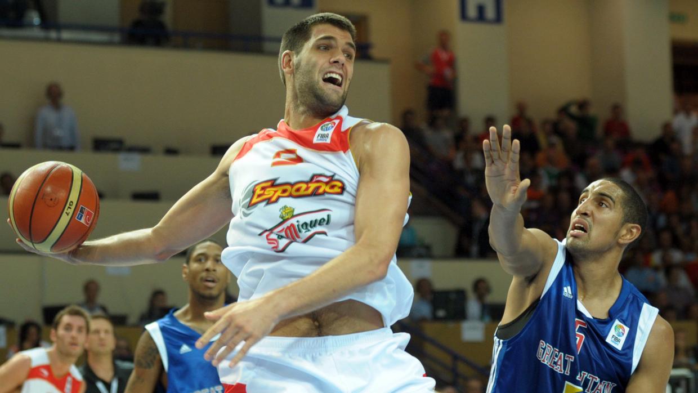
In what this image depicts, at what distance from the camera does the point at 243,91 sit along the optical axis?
14.0 metres

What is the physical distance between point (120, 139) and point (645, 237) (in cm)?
758

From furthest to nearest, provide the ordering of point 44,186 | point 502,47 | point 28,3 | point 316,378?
point 502,47 > point 28,3 > point 44,186 > point 316,378

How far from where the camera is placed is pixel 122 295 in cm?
1072

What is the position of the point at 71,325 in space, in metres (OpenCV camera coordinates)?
(-2.04, 0.95, 6.81)

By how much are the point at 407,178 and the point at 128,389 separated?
2.95m

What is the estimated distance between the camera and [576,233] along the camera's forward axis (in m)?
4.41

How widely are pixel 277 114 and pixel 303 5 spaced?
6.94 feet

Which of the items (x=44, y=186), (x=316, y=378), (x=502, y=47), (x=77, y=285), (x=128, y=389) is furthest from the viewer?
(x=502, y=47)

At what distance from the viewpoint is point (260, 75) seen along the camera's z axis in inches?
553

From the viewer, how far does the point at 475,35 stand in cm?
1641

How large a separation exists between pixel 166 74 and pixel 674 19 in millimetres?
11363

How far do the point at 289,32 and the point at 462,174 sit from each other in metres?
10.7

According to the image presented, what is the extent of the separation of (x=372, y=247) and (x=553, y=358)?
172 cm

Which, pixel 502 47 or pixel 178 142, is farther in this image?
pixel 502 47

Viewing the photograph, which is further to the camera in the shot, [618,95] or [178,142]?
[618,95]

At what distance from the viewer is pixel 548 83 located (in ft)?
61.4

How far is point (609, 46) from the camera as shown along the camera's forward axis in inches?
716

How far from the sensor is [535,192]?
13.4 meters

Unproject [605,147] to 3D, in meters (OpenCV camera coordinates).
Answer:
(4.24, -0.81, 15.38)

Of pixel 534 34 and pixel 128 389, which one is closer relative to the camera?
pixel 128 389

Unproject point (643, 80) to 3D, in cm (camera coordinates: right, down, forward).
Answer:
(560, -221, 1766)

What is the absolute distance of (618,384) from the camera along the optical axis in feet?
14.1
